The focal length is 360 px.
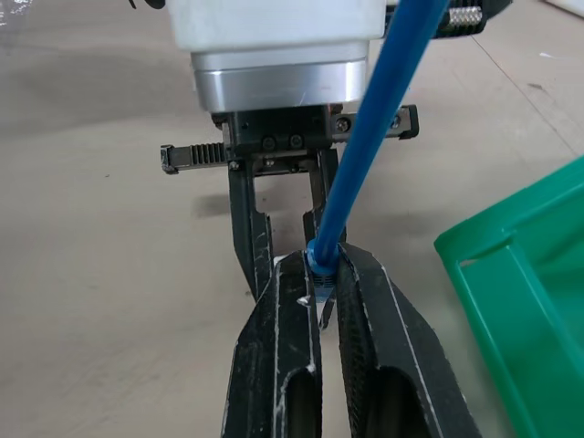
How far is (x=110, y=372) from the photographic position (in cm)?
13.8

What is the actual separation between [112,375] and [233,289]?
0.185 feet

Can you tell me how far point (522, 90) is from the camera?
0.834ft

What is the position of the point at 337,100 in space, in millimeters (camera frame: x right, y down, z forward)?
(13, -32, 96)

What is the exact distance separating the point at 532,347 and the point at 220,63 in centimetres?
13.4

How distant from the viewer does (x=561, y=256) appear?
5.56 inches

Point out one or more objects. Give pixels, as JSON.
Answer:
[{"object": "blue cable", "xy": [379, 119]}]

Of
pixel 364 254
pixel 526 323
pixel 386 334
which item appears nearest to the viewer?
pixel 386 334

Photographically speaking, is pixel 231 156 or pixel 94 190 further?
pixel 94 190

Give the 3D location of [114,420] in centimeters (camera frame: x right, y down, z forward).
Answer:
(-6.3, 7.3, 12.9)

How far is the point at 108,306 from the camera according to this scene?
0.151 metres

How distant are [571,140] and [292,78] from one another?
22.8cm

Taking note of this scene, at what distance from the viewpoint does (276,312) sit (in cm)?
6.8

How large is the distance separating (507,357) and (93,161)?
0.212 m

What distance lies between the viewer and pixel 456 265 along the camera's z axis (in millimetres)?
141

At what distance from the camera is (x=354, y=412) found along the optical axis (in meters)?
0.068

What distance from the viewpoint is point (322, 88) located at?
0.305ft

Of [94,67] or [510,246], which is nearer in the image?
[510,246]
